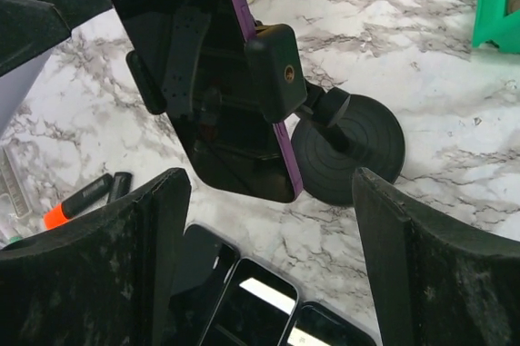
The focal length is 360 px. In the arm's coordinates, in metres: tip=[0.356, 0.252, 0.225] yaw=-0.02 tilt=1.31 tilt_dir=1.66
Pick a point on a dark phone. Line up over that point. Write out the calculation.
Dark phone: pixel (208, 259)
Going straight down, the gripper lands at: (294, 193)
Offset right in the image ≈ -0.154 m
Offset up in the image ≈ -0.015 m
Image right, in the arm's axes = (cos(yaw), sin(yaw)) = (cos(-0.02), sin(-0.02)) = (1.000, -0.020)
Image up, in the arm's axes = (-sin(yaw), cos(yaw)) = (0.020, 1.000)
Move = offset right * image right + offset up * image up = -0.154 * (1.000, -0.020) + (-0.015) * (0.020, 1.000) = (-0.154, -0.012) m
Goal = tip + move = (0.356, 0.252) + (-0.154, -0.012) = (0.202, 0.240) m
Length of the move = sqrt((-0.154)^2 + (-0.012)^2) = 0.154 m
Already lined up (within 0.02 m)? 0.154 >= 0.02, so no
